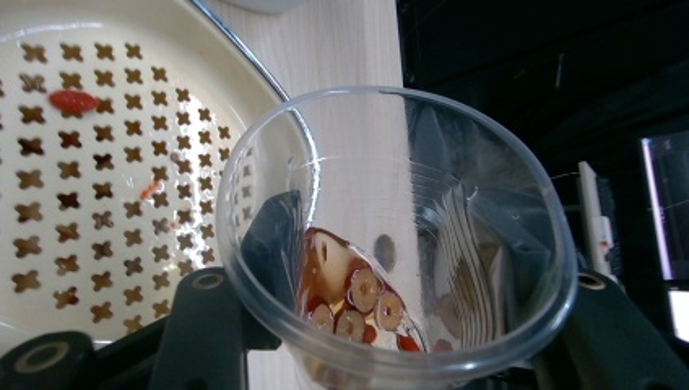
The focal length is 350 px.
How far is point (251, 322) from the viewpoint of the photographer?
0.07m

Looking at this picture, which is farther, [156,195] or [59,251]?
[156,195]

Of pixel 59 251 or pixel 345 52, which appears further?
pixel 345 52

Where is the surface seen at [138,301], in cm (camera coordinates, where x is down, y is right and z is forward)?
(4.2, -8.1, 13.8)

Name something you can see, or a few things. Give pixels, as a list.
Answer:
- clear plastic cup [398,236]

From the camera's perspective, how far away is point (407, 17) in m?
1.68

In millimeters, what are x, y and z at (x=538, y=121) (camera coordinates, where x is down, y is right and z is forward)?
(-405, 1071, 1932)

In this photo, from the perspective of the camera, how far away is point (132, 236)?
13.9 cm

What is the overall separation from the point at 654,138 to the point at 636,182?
0.20m

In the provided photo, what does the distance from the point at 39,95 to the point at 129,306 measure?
82 millimetres

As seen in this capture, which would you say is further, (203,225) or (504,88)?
(504,88)

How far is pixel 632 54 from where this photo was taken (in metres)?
1.37

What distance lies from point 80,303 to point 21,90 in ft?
0.25

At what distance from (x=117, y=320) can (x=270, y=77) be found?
12.2 centimetres

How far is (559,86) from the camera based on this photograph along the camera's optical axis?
5.318 feet

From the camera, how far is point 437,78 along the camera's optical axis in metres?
1.70

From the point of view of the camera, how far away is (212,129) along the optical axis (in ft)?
0.56

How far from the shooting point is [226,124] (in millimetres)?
178
